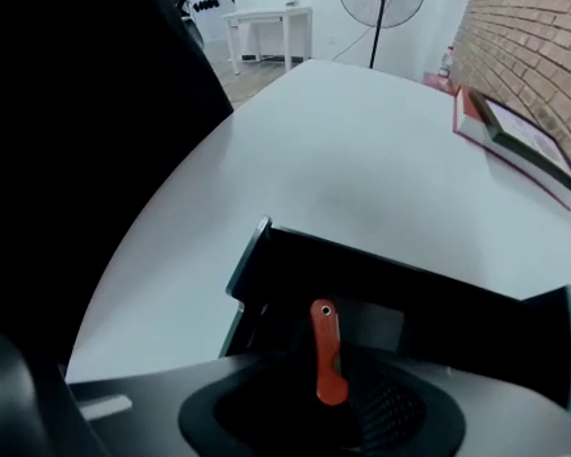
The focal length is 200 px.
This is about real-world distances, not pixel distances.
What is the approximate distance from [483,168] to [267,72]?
241.9cm

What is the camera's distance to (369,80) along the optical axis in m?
0.286

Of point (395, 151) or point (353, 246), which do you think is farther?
point (395, 151)

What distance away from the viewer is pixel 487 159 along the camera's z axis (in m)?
0.175

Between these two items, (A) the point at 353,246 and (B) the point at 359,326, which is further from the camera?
(A) the point at 353,246

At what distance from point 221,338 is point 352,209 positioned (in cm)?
13.6

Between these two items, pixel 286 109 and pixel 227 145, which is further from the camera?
pixel 286 109

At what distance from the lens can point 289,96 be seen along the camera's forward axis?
262 mm

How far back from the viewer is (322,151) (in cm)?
19.4

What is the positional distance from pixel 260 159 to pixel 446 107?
0.329 metres

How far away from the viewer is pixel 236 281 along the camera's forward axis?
0.092 metres

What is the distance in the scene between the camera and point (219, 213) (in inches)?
6.61

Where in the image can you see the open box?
(294, 264)

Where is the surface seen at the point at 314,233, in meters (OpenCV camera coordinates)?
(0.022, 0.003, 0.148)

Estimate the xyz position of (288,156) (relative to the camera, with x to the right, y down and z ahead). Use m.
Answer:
(0.001, -0.071, 0.194)

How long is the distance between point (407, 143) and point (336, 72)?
0.729 feet

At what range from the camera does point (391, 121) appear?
21.7 cm

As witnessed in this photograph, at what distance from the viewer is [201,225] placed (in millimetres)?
164

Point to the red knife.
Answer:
(323, 351)
